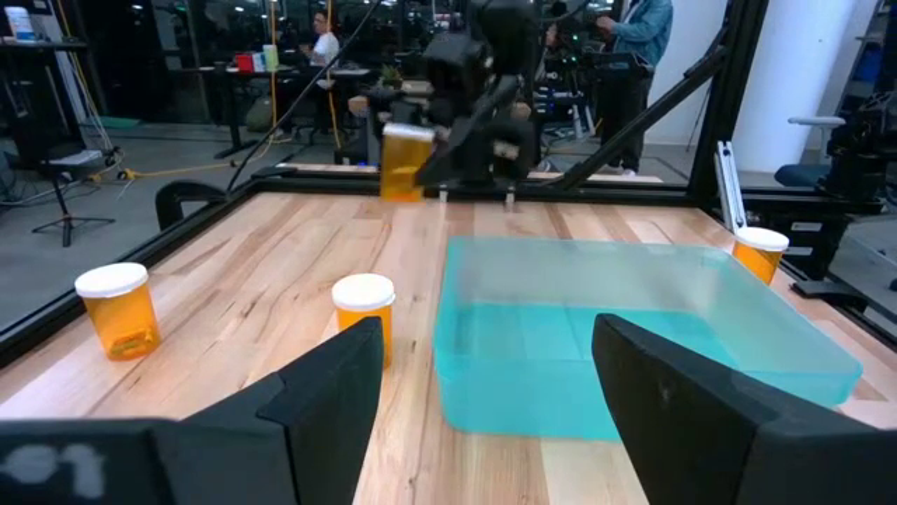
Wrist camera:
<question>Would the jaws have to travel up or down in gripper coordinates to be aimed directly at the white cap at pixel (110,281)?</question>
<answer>down</answer>
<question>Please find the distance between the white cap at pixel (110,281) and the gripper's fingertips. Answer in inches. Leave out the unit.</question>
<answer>13.4</answer>
